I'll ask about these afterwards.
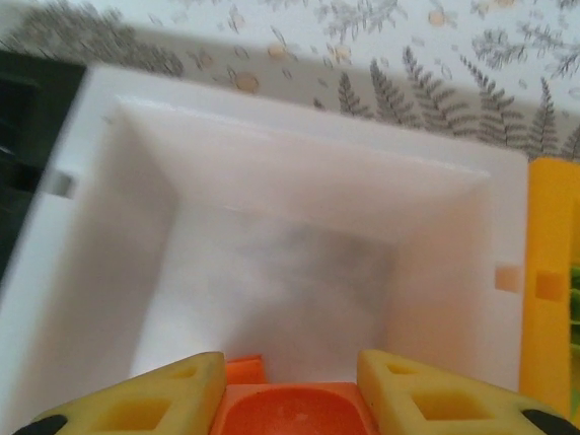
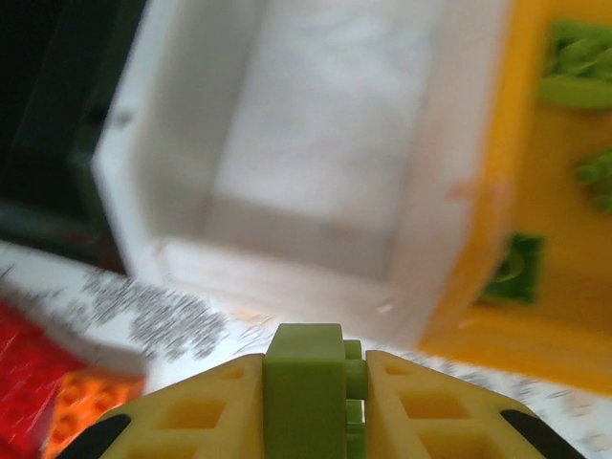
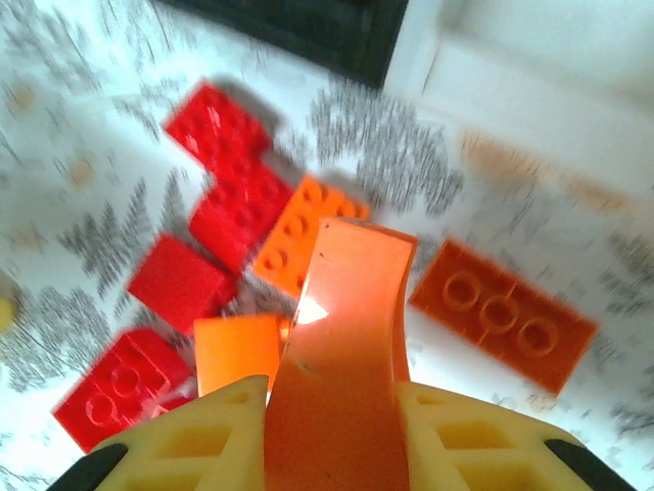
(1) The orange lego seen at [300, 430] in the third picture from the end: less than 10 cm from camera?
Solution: Yes
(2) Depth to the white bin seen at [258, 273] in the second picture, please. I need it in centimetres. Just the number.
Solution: 14.9
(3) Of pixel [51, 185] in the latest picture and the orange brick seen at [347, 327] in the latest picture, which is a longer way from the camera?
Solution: pixel [51, 185] in the latest picture
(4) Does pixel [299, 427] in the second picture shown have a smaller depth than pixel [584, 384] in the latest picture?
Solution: Yes
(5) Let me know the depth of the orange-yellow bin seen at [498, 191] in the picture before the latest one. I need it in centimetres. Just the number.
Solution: 10.9
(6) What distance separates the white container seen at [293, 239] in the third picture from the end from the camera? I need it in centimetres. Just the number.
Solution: 17.4
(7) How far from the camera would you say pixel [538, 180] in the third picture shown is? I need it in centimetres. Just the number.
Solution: 17.6
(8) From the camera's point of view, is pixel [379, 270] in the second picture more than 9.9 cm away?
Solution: Yes
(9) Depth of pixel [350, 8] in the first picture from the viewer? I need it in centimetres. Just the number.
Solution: 21.1
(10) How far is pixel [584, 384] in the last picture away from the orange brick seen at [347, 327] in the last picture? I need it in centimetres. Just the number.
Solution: 13.5
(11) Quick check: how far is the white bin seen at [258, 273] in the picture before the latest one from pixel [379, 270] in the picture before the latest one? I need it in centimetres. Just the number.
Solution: 6.5
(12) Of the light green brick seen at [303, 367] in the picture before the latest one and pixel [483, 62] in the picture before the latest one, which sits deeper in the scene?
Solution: pixel [483, 62] in the picture before the latest one
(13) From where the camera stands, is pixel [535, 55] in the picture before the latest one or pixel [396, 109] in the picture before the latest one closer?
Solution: pixel [535, 55] in the picture before the latest one
